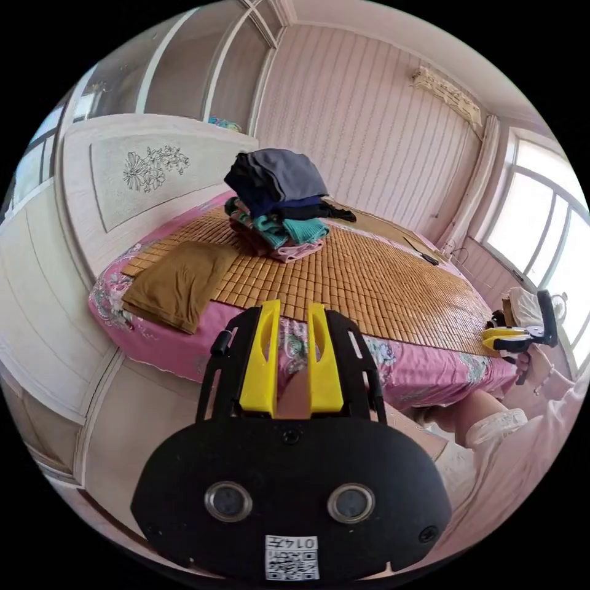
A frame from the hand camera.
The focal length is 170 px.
Between the point at [410, 193] and the point at [391, 365], the one more in the foreground is the point at [391, 365].
The depth of the point at [399, 286] is 69.9 cm.
The estimated depth of the point at [332, 236] from the camera is 94.4 cm.
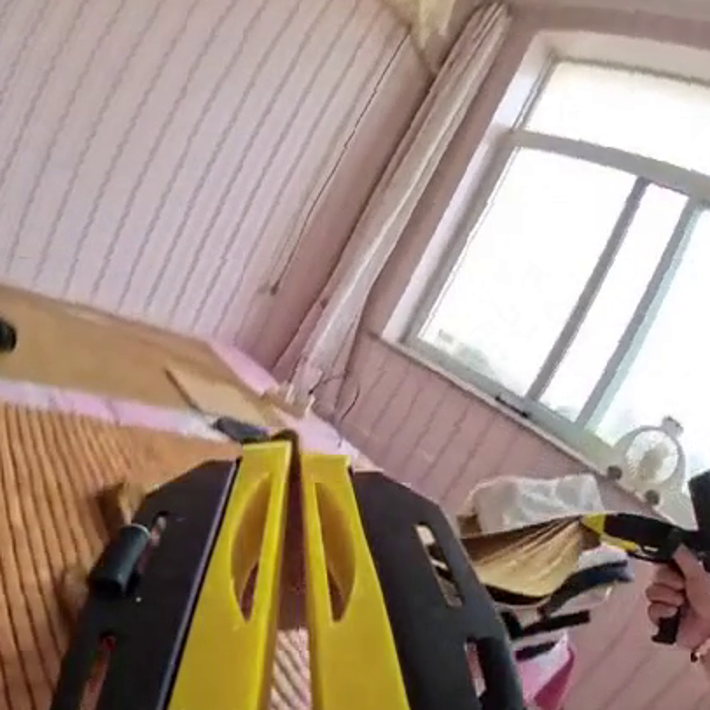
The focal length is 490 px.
Between the point at [689, 375] and the point at [329, 111], the one more in the foreground is the point at [689, 375].
The depth of the point at [151, 126] is 183.3 cm.
The estimated depth of the point at [139, 56] from the camera is 166.9 cm.
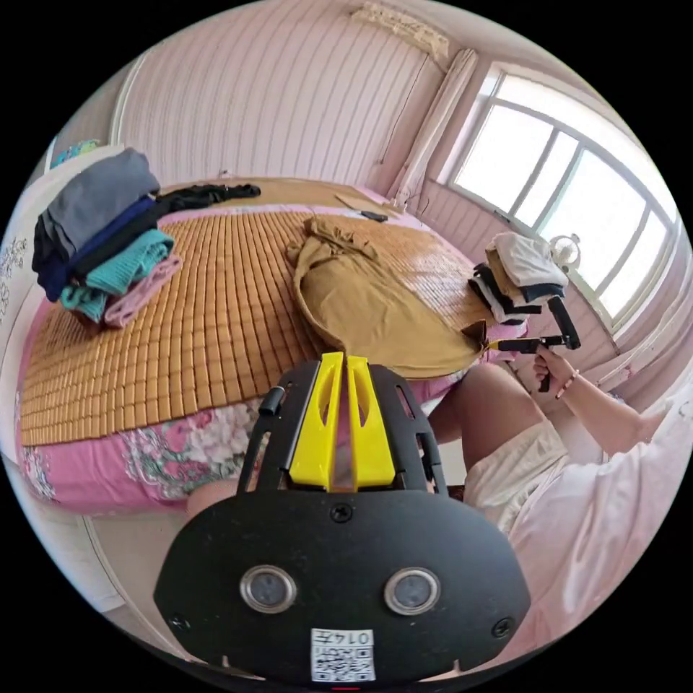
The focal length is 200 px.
Between the point at [182, 311] and the point at [372, 473], the one more in the foreground is the point at [372, 473].
The depth of the point at [501, 390] is 38.0 cm.
The estimated depth of the point at [286, 294] from the camera is 45.5 cm.
